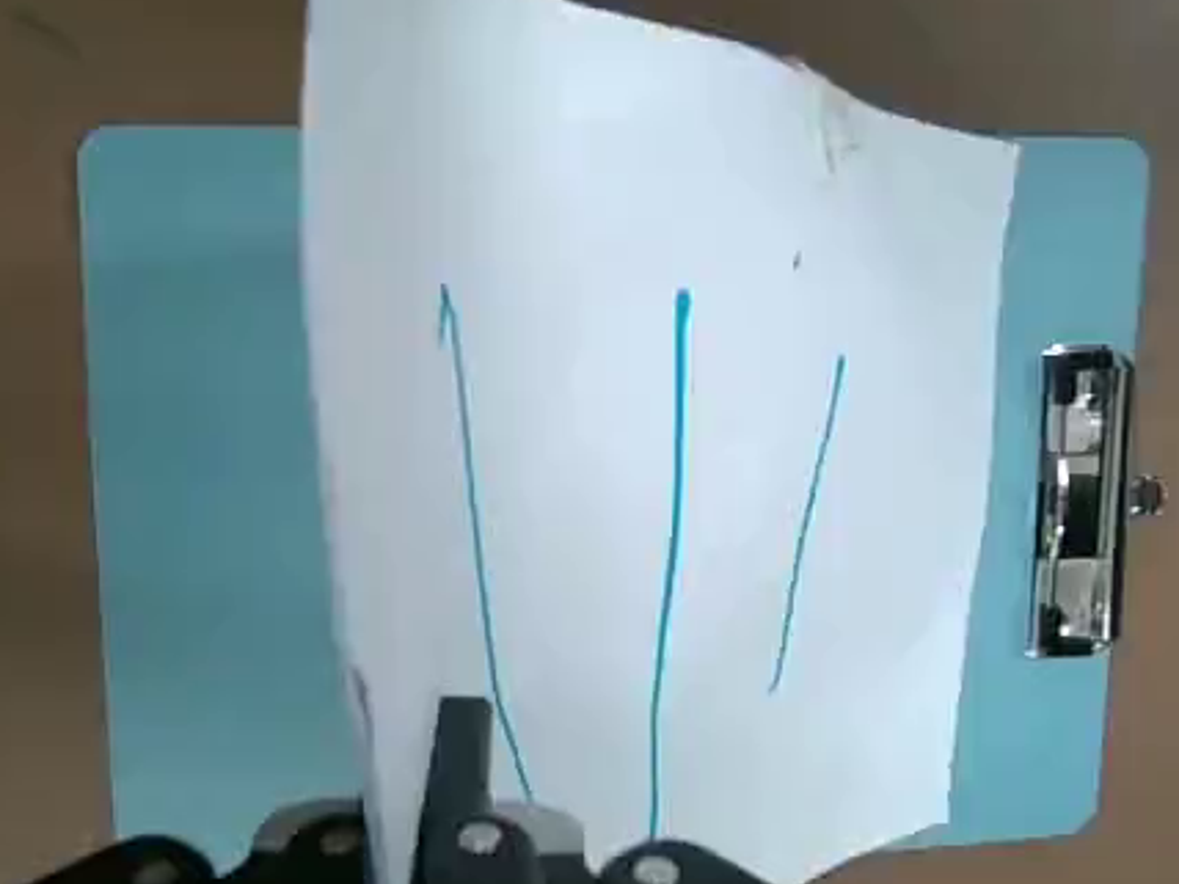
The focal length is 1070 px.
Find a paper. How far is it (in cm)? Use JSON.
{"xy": [651, 298], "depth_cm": 24.1}
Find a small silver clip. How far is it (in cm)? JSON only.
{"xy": [1092, 497], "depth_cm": 32.7}
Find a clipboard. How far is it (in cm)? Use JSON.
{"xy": [224, 684], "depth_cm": 30.4}
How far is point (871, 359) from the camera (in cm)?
27.5
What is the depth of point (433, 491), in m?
0.30
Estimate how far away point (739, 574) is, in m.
0.27
